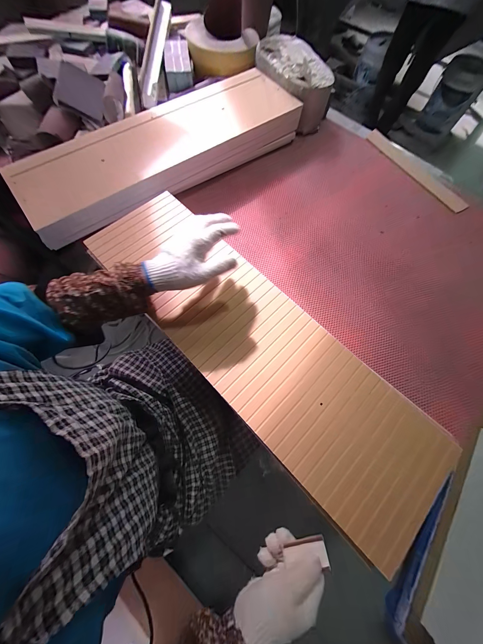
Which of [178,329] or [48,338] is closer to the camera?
[48,338]

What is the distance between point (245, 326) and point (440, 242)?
22.85 inches

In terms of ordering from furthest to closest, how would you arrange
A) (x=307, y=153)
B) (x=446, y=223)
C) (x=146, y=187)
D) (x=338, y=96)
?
(x=338, y=96), (x=307, y=153), (x=446, y=223), (x=146, y=187)

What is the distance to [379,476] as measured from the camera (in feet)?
1.120

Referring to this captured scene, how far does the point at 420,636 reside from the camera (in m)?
0.872

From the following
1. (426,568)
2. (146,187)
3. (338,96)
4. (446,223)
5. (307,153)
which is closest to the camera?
(146,187)

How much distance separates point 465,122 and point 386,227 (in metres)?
2.106

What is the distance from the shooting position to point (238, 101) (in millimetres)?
637

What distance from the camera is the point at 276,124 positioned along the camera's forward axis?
0.628m

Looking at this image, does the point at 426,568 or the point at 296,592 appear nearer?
the point at 296,592

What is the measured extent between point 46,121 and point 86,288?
2.017 feet

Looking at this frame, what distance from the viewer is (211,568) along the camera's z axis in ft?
2.619

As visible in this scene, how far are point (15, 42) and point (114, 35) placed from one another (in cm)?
27.3

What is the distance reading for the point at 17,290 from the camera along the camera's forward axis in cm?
30.4

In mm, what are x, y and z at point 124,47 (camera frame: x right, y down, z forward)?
(-362, -848, 687)

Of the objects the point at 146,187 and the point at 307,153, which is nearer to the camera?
the point at 146,187

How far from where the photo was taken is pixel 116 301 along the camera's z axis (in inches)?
13.75

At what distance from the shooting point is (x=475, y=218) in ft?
1.923

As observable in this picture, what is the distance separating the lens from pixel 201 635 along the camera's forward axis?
26.5cm

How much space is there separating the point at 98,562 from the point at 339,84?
2.705 meters

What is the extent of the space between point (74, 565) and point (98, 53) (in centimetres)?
120.0

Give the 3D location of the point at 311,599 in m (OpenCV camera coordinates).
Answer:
(0.091, 0.361, 0.287)

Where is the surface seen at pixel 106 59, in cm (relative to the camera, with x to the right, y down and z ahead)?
(-41.4, -80.3, 67.7)
